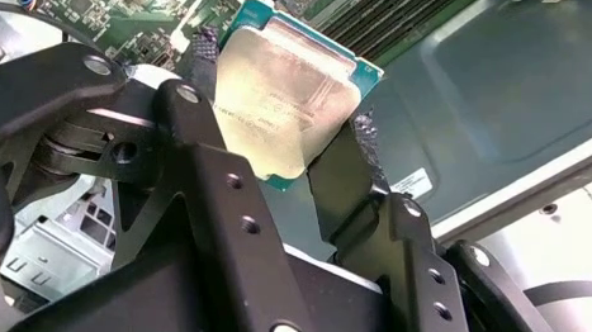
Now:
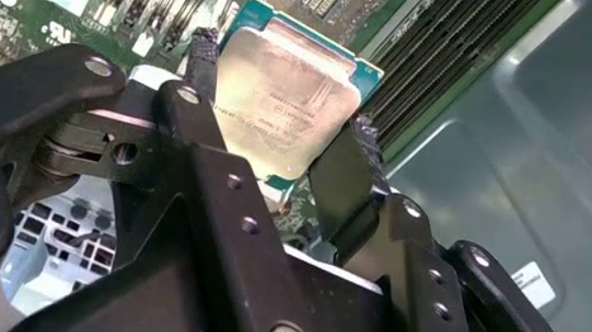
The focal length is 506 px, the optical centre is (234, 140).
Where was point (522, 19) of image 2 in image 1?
[448, 8]
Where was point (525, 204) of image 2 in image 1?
[424, 133]
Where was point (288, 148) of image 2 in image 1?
moved
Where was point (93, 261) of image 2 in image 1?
hidden
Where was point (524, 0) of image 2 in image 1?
out of view
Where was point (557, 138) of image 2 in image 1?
[455, 91]
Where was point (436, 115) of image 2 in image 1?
hidden
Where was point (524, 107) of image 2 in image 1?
[437, 70]
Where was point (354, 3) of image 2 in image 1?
out of view
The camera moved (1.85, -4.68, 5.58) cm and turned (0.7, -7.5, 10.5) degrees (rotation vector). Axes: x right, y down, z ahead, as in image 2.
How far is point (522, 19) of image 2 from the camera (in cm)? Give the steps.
Same point in image 1: (448, 8)
Lens distortion: small
With the camera's turn undone = (448, 8) rotated by (-0.7, 7.5, -10.5) degrees = (500, -39)
Shift in y = -39 - 19 = -58 px
Pixels from centre = -39 - 140 = -179 px
Depth = (focal length * move down - pixels from centre * move ahead) / shift = (506 * (-4.68) - (-179) * 5.58) / (-58) = (-2368.08 - (-998.82)) / (-58) = -1369.26 / (-58) = 23.6 cm
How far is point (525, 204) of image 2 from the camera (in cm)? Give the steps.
Same point in image 1: (424, 133)
Lens distortion: small
With the camera's turn undone = (424, 133) rotated by (-0.7, 7.5, -10.5) degrees = (499, 96)
Shift in y = 96 - 204 = -108 px
Pixels from centre = 96 - 140 = -44 px
Depth = (focal length * move down - pixels from centre * move ahead) / shift = (506 * (-4.68) - (-44) * 5.58) / (-108) = (-2368.08 - (-245.52)) / (-108) = -2122.56 / (-108) = 19.7 cm
